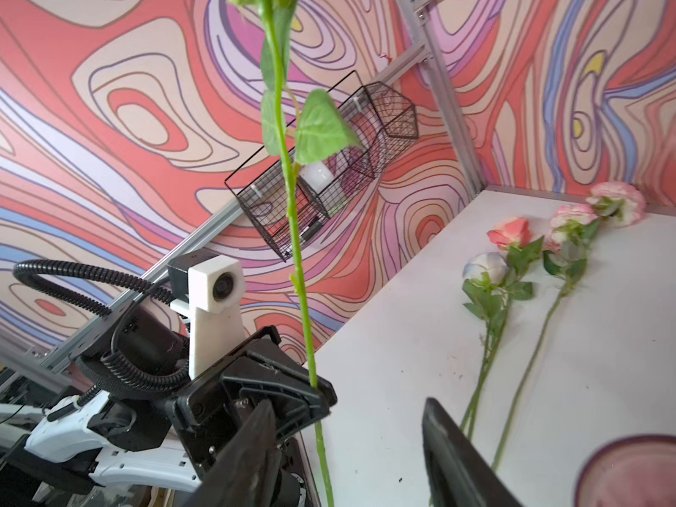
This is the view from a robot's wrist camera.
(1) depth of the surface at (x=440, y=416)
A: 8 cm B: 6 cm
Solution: A: 8 cm
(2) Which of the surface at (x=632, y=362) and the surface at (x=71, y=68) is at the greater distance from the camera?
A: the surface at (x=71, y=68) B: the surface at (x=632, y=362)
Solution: A: the surface at (x=71, y=68)
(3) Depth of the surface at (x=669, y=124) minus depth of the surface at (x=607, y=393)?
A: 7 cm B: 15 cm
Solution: A: 7 cm
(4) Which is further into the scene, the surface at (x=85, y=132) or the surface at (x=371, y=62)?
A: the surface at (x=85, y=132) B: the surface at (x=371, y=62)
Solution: B: the surface at (x=371, y=62)
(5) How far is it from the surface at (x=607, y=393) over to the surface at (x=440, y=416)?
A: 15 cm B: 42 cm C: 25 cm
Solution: B: 42 cm
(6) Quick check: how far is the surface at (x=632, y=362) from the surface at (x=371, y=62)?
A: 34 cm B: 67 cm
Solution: B: 67 cm
